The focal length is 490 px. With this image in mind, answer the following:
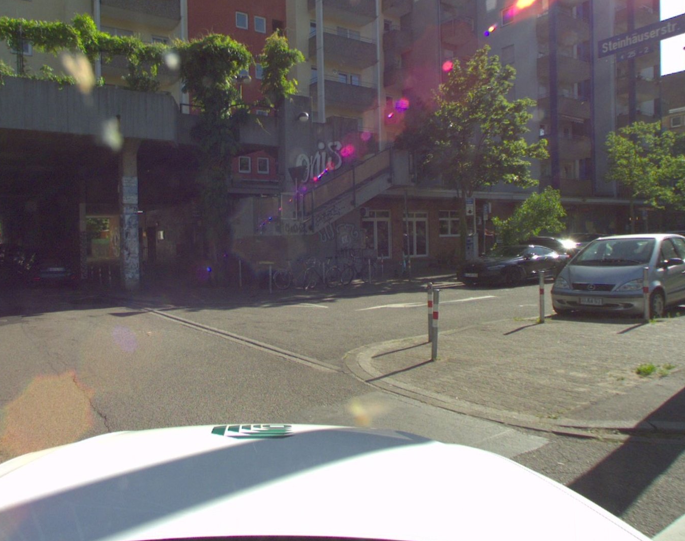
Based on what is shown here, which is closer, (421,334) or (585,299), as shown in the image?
(421,334)

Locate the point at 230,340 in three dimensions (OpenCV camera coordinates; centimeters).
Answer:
(-192, 115, 807)

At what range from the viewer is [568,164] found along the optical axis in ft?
132

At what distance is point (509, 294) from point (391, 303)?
3.84 metres

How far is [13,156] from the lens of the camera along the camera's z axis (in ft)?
54.8

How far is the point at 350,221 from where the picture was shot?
19.4m

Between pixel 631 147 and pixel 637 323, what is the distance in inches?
1162

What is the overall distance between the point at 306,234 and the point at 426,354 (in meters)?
11.5

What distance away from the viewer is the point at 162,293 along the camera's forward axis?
50.2 feet

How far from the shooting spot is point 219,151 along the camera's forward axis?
1628 cm

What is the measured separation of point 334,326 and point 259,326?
1.42m

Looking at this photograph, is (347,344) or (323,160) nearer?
(347,344)

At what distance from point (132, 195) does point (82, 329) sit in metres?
7.36

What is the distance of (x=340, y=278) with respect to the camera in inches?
675

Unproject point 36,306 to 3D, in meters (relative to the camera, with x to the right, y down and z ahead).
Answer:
(-8.78, 1.07, 12.72)

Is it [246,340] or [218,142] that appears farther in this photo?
[218,142]

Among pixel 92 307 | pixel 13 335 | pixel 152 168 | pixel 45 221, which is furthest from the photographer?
pixel 45 221

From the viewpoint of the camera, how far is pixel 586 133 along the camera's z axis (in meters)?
37.3

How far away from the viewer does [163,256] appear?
26955mm

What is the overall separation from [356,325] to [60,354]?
5.23 m

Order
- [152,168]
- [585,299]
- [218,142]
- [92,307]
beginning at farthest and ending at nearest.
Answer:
1. [152,168]
2. [218,142]
3. [92,307]
4. [585,299]

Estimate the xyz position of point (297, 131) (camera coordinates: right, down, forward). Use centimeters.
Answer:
(-172, -499, 1758)

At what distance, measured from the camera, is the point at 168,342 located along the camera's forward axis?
25.9 ft
